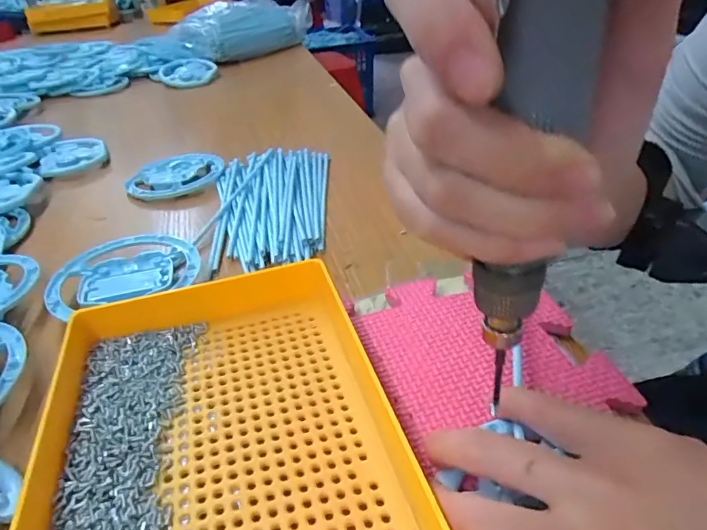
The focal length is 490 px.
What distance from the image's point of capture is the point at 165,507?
7.64 inches

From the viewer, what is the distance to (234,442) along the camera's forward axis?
8.66 inches

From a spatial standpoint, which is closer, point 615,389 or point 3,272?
point 615,389

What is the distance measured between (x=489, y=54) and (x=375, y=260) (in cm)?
27.0

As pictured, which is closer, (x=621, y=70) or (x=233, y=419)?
(x=621, y=70)

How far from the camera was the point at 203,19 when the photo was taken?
100.8cm

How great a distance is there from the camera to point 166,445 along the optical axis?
219mm

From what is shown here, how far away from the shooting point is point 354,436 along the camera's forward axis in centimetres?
22.3

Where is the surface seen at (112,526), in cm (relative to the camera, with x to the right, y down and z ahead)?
(-9.6, 10.4, 18.3)

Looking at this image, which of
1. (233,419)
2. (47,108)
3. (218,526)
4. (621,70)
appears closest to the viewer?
(621,70)

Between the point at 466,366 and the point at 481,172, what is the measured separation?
163mm

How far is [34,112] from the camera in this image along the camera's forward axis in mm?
759

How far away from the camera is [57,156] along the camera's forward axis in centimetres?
55.6

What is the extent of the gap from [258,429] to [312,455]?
30 mm

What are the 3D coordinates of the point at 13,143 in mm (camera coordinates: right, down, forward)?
(-409, -146, 550)

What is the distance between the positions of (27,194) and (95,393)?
0.320m

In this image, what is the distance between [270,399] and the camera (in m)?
0.241

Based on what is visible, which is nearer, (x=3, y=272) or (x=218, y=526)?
(x=218, y=526)

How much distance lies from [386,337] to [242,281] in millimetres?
92

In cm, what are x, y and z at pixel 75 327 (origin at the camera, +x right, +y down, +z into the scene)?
(-15.5, 3.5, 25.7)

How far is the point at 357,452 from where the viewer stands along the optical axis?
0.709 feet

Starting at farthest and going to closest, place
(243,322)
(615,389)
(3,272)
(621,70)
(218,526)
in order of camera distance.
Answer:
1. (3,272)
2. (243,322)
3. (615,389)
4. (218,526)
5. (621,70)

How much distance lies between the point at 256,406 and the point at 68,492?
8.8 centimetres
